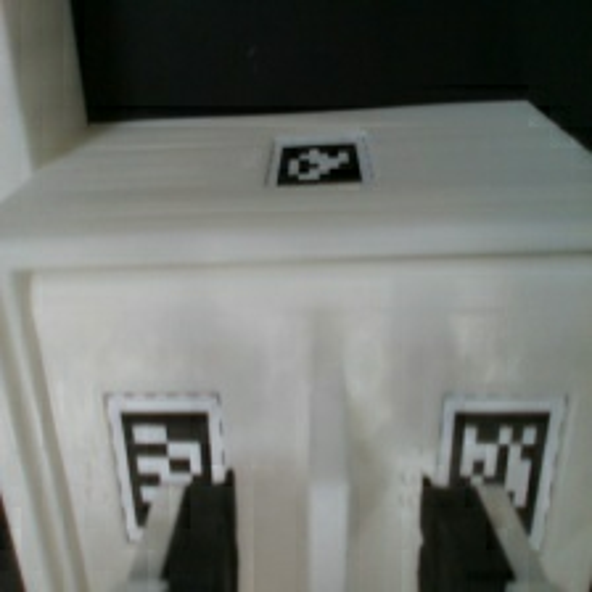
Q: Estimate the distance between the camera and the point at (x=173, y=471).
A: ~8.0 cm.
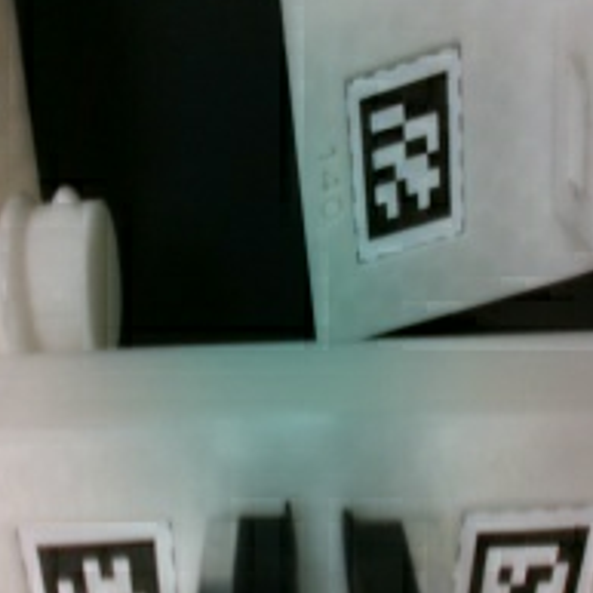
Q: Estimate the distance between the camera and the point at (x=576, y=318).
A: ~13.9 cm.
